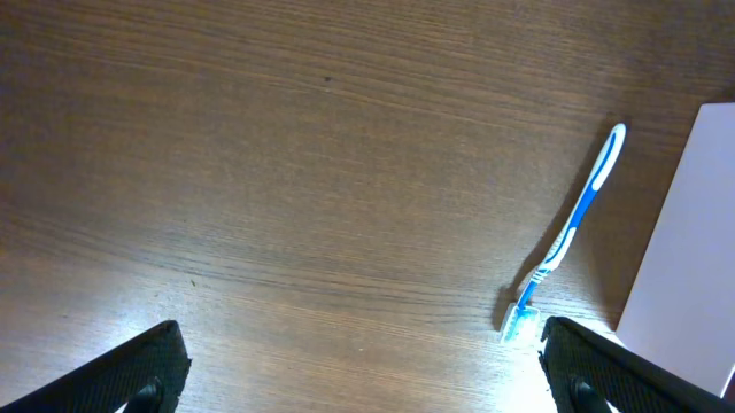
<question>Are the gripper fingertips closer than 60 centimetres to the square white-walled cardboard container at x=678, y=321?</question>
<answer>Yep.</answer>
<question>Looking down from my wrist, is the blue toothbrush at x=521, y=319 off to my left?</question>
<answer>Nope.</answer>
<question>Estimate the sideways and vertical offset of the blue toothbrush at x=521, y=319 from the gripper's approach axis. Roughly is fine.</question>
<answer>12 centimetres right; 14 centimetres down.</answer>
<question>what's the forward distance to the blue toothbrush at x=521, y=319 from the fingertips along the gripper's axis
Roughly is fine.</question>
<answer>16 centimetres forward.</answer>
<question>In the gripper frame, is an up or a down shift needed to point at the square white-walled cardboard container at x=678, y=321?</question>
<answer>Down.</answer>
